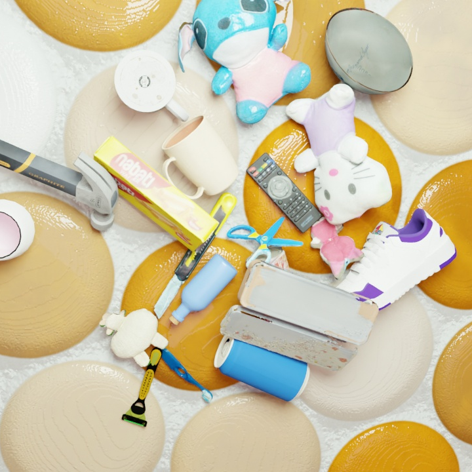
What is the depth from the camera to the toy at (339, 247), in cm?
99.8
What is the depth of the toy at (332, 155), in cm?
94.5
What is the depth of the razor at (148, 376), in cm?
100.1
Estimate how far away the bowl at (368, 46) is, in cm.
92.7
